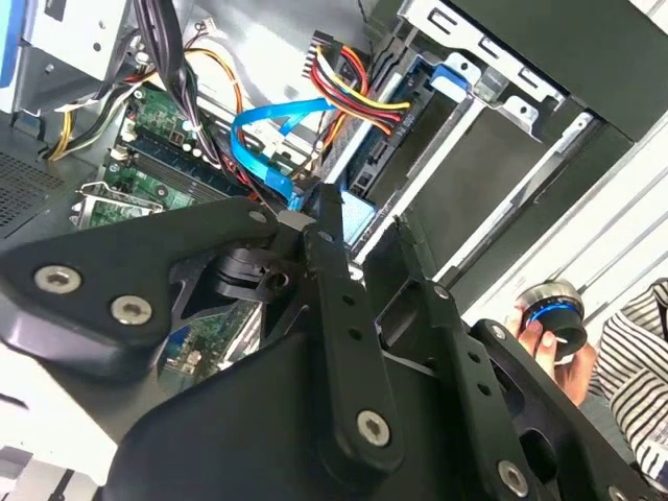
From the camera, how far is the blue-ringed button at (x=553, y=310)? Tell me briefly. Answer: 42.4 centimeters from the camera.
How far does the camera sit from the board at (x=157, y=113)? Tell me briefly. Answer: It's about 33.4 centimeters away.
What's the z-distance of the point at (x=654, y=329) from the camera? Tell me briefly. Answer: Approximately 68.4 centimeters.
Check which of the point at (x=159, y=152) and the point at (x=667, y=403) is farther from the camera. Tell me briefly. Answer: That's the point at (x=667, y=403).
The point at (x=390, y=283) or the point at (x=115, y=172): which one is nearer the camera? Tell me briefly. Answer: the point at (x=390, y=283)
